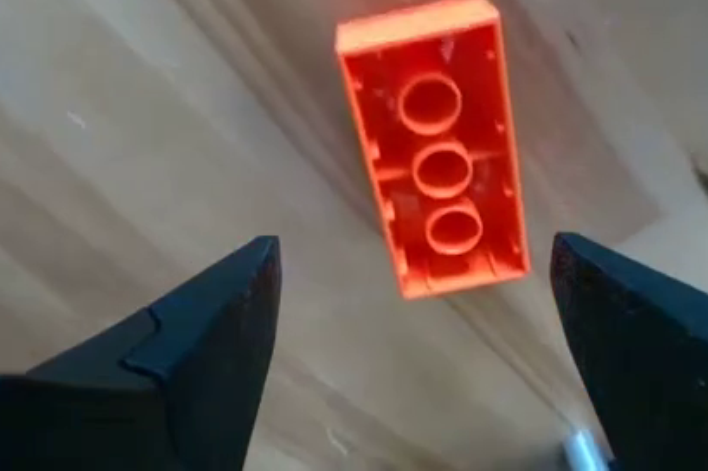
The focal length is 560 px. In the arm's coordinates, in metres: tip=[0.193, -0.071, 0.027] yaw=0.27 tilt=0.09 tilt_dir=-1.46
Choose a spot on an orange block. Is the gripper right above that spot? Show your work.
Orange block: at (459, 246)
Going straight down, the gripper lands at: (415, 199)
Gap right in the image ≈ 0.011 m
Gap up in the image ≈ -0.012 m
Image right, in the arm's axes = (cos(yaw), sin(yaw)) = (cos(0.27), sin(0.27)) = (0.964, 0.267)
Image up, in the arm's axes = (-sin(yaw), cos(yaw)) = (-0.267, 0.964)
Move = gap right × image right + gap up × image up = 0.011 × (0.964, 0.267) + (-0.012) × (-0.267, 0.964) = (0.014, -0.009) m
Target = tip + move = (0.193, -0.071) + (0.014, -0.009) = (0.207, -0.080) m
Distance to move = √(0.014² + (-0.009)²) = 0.017 m
Lined up (within 0.02 m)? 0.017 < 0.02, so yes
